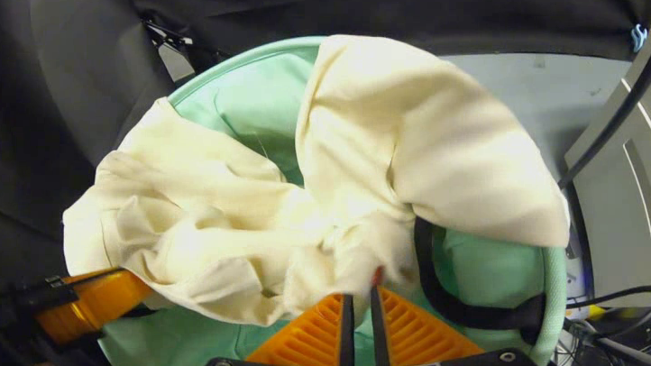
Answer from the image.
Can you estimate how far the point at (x=397, y=163) is from the point at (x=534, y=108) (mm)? Digits only.

839

the camera and the point at (x=403, y=210) less than 380 millimeters apart? Return a boolean.

true

how about the point at (x=373, y=25), is it farther than 410 millimeters from the camera
Return a boolean.

true

The point at (x=538, y=140) farther than the point at (x=226, y=195) by (mm)? Digits only.

434

Depth to the point at (x=534, y=108), please. Answer in mm. Digits only.

699

In this picture, how far from the camera is the point at (x=343, y=245) (mm)? Digits only.

181

